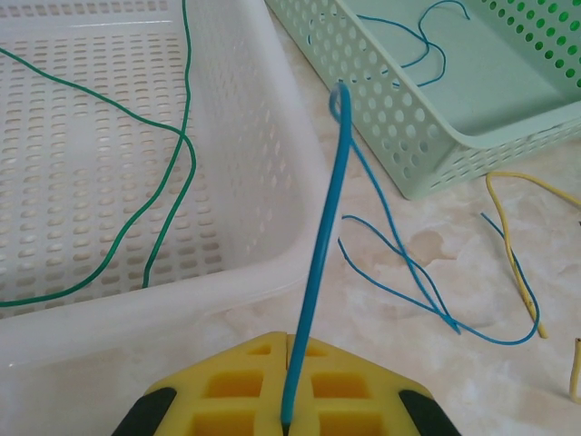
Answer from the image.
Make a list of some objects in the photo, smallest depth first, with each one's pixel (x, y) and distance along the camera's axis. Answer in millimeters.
- white plastic basket: [73, 167]; 254 mm
- light green plastic basket: [509, 90]; 359 mm

